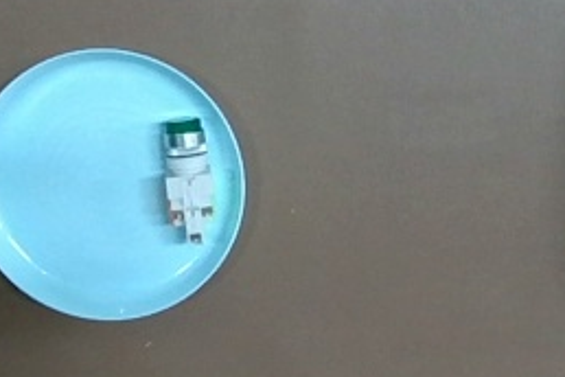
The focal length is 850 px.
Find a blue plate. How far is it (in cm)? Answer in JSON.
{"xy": [68, 204], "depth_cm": 58.3}
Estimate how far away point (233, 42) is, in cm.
56.5
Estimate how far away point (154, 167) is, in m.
0.579
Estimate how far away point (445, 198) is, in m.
0.584
